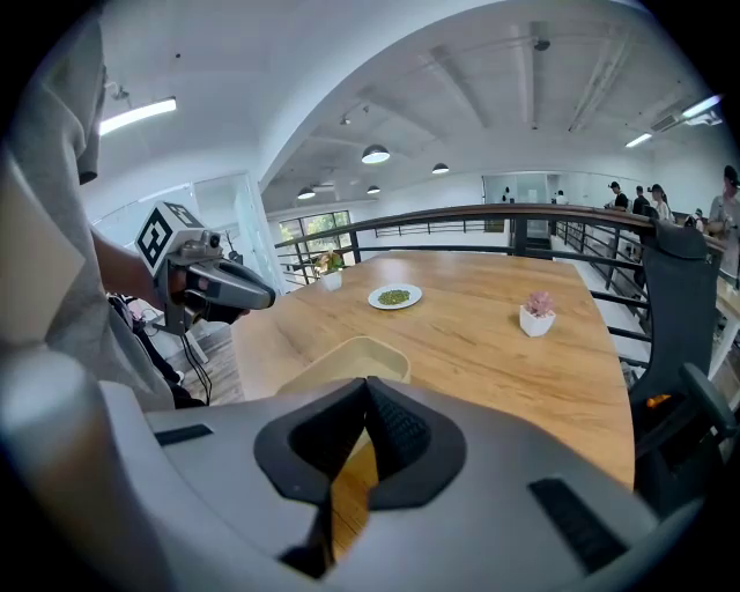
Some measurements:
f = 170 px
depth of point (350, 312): 0.5 meters
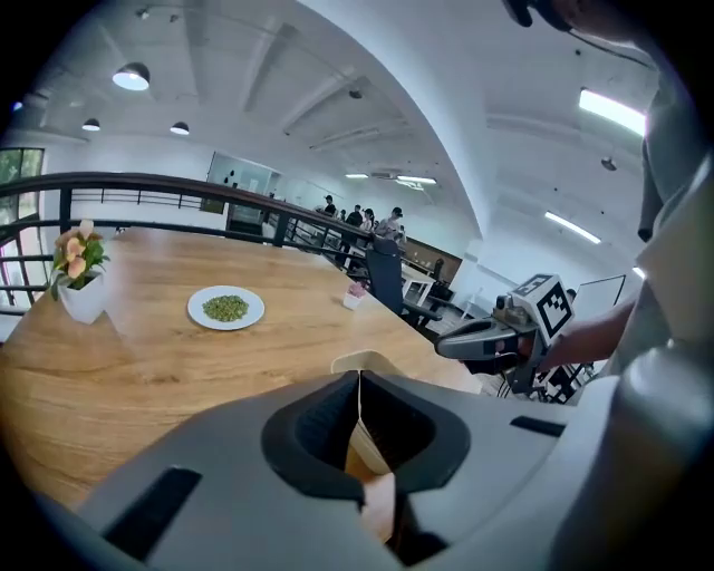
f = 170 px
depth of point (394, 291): 1.3 meters
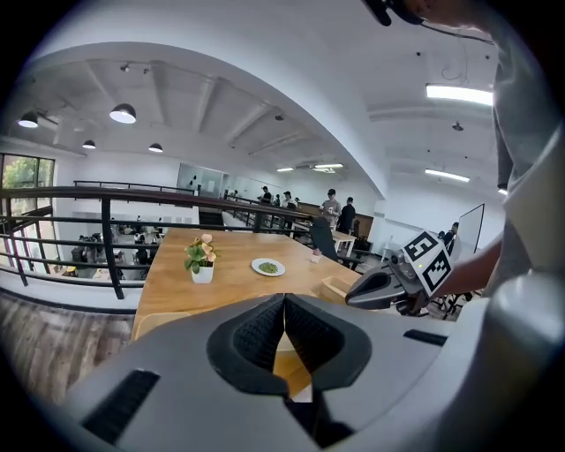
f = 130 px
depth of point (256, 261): 0.6 meters
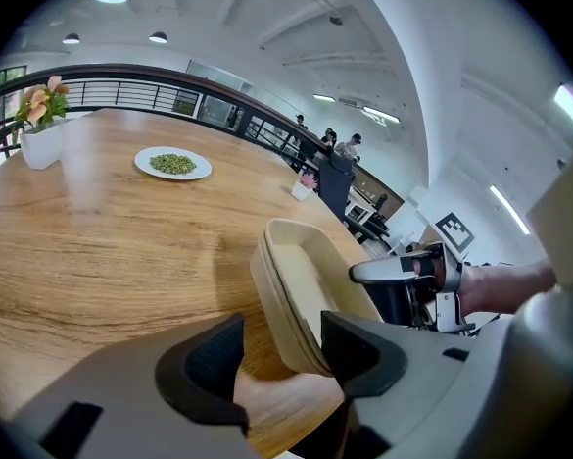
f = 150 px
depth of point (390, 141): 3.7 meters
